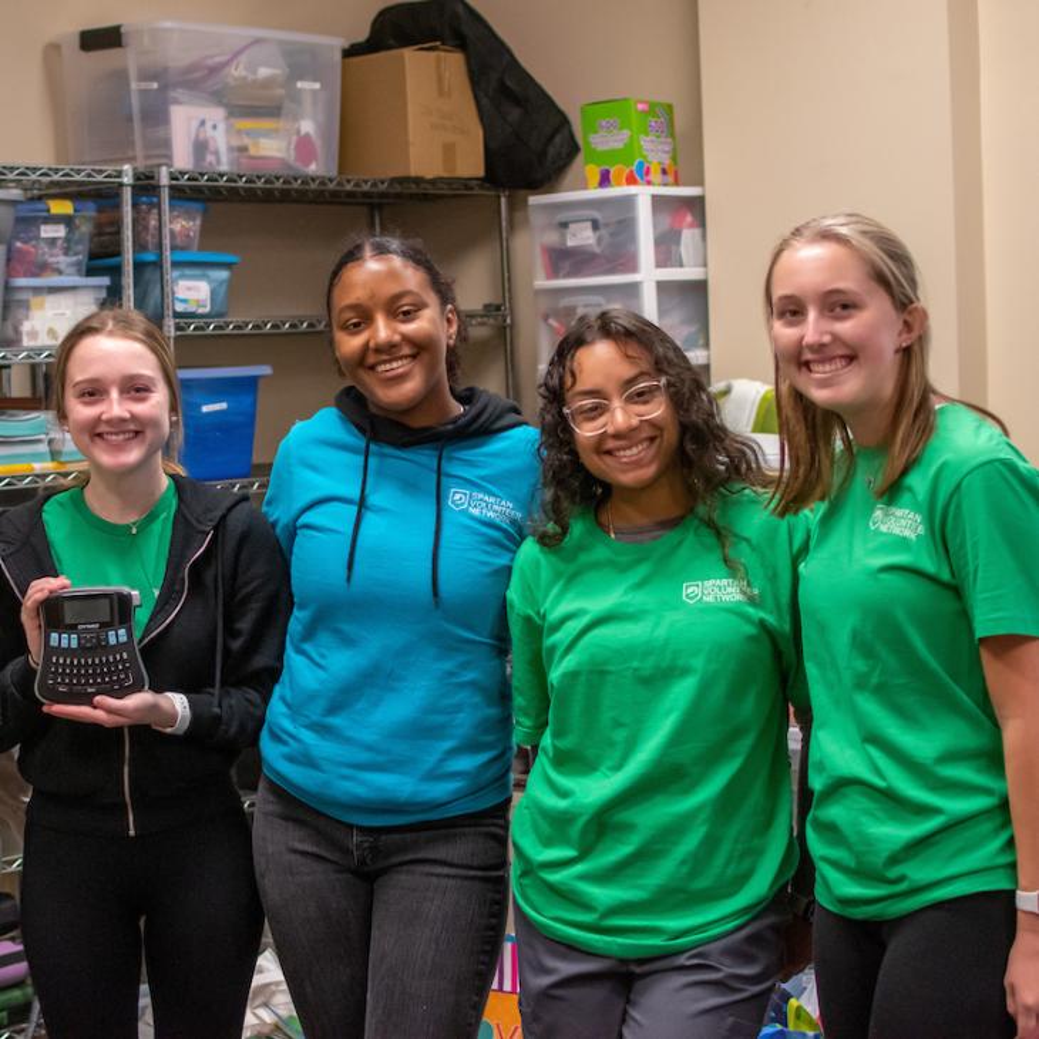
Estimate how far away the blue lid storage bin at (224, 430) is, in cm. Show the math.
Endpoints: (224, 367), (224, 480)
Real size ≈ 27.8 cm
Size in the image = 480 - 367 = 113 px
Focal length ≈ 1510 px
Depth = focal length × real size / size in the image = 1510 × 27.8 / 113 = 371.5 cm
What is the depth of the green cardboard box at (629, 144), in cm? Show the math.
Endpoints: (581, 143), (676, 143)
Real size ≈ 24.3 cm
Size in the image = 676 - 581 = 95 px
Depth = focal length × real size / size in the image = 1510 × 24.3 / 95 = 386.2 cm
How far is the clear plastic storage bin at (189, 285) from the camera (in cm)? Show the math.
Endpoints: (87, 272), (237, 265)
Real size ≈ 36.4 cm
Size in the image = √((237 - 87)² + (272 - 265)²) = 150 px
Depth = focal length × real size / size in the image = 1510 × 36.4 / 150 = 366.4 cm
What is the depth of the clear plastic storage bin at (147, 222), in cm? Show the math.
Endpoints: (93, 227), (203, 218)
Real size ≈ 26.6 cm
Size in the image = √((203 - 93)² + (227 - 218)²) = 110 px
Depth = focal length × real size / size in the image = 1510 × 26.6 / 110 = 365.1 cm
